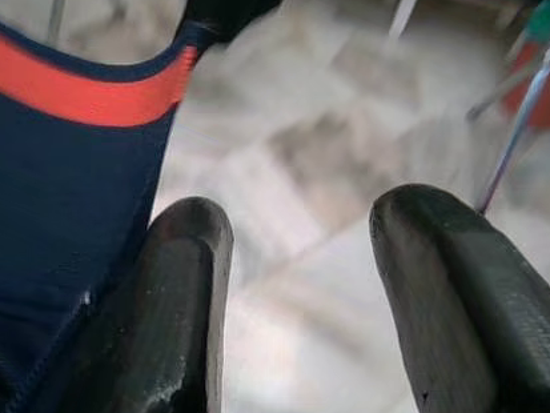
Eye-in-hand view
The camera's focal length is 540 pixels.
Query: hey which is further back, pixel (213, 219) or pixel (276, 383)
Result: That's pixel (276, 383).
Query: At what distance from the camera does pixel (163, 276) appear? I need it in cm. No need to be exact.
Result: Pixel (163, 276) sits about 7 centimetres away.
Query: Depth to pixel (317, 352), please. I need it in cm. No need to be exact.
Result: Looks like 92 centimetres.
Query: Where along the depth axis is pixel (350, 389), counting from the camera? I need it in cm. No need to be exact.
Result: 90 centimetres or so.
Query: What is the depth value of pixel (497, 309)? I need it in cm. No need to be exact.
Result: I'd estimate 6 centimetres.
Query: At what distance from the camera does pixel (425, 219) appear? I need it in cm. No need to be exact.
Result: Roughly 8 centimetres from the viewpoint.
